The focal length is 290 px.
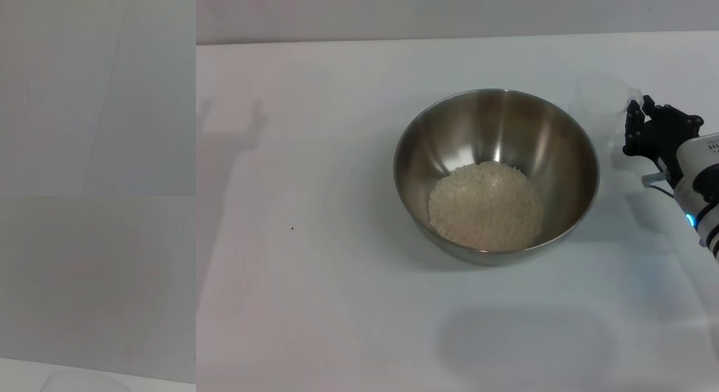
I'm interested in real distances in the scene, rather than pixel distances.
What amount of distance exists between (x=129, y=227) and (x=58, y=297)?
125 mm

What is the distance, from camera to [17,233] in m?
0.352

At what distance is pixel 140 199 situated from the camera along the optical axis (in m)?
0.327

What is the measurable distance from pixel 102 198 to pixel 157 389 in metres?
0.240

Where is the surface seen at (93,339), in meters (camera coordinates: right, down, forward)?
(-0.007, 0.060, 0.386)

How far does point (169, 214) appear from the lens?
0.328m

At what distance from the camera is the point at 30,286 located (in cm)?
37.2

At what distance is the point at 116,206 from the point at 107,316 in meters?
0.136

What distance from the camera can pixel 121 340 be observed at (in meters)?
0.382

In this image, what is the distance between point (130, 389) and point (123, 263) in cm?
15.5

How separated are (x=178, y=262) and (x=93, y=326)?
132mm

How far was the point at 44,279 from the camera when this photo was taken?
367 mm

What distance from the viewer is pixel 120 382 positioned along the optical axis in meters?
0.376

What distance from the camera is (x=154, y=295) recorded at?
14.11 inches

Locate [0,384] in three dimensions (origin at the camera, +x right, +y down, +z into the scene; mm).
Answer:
(-115, 108, 341)

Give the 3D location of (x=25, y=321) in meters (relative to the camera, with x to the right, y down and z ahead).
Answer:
(-0.098, 0.037, 0.389)

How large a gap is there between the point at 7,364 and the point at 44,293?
4.44 inches

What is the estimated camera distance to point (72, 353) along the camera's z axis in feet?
1.298
